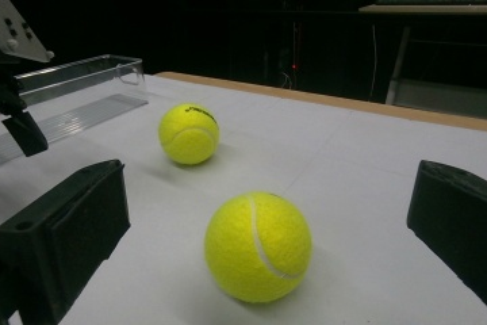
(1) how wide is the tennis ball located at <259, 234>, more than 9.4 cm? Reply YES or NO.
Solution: NO
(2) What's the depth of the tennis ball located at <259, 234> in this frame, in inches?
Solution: It's roughly 6.1 in from the lens.
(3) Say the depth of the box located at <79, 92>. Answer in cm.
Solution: It's about 40.1 cm away.
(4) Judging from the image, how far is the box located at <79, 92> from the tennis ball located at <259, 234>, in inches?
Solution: About 14.3 in, straight-line.
